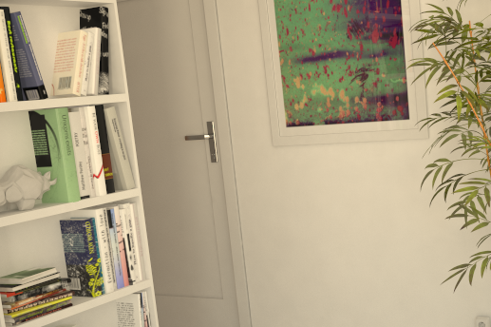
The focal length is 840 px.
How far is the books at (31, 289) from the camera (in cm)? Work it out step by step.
Opposite edges: (1, 299), (61, 282)
Real size: about 21.4 cm
Size in the image = sqrt((61 - 1)^2 + (299 - 282)^2) = 62 px
Distance from the camera = focal length * real size / size in the image = 840 * 21.4 / 62 = 289.9 cm
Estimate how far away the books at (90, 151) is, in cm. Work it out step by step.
Opposite edges: (80, 106), (103, 195)
Real size: about 33.5 cm
Size in the image = sqrt((103 - 80)^2 + (195 - 106)^2) = 92 px
Distance from the camera = focal length * real size / size in the image = 840 * 33.5 / 92 = 305.9 cm
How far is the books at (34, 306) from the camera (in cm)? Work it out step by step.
Opposite edges: (4, 317), (71, 295)
Real size: about 24.1 cm
Size in the image = sqrt((71 - 4)^2 + (317 - 295)^2) = 71 px
Distance from the camera = focal length * real size / size in the image = 840 * 24.1 / 71 = 285.1 cm
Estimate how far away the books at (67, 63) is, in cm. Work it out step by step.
Opposite edges: (72, 31), (65, 96)
Real size: about 23.4 cm
Size in the image = sqrt((72 - 65)^2 + (96 - 31)^2) = 65 px
Distance from the camera = focal length * real size / size in the image = 840 * 23.4 / 65 = 302.4 cm
